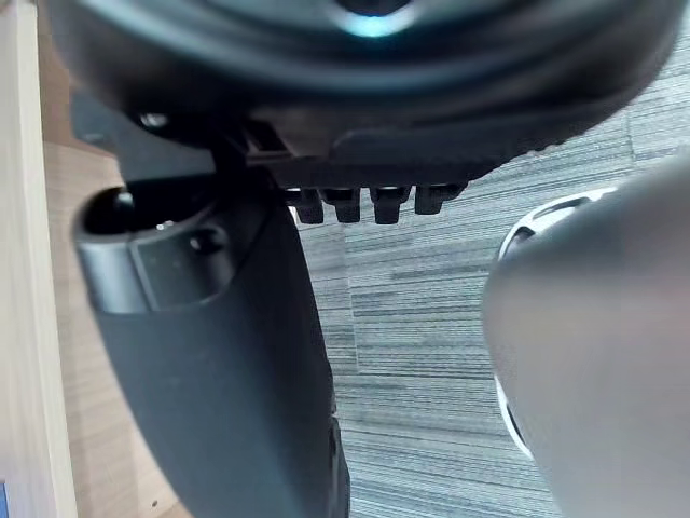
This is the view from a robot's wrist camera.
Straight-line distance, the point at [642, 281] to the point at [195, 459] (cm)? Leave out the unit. 12.6
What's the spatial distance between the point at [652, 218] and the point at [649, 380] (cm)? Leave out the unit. 4.9
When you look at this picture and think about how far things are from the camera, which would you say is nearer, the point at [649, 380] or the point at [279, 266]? point at [279, 266]
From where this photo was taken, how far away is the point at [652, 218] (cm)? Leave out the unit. 10.1
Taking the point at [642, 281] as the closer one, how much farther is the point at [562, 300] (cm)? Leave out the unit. 2.5
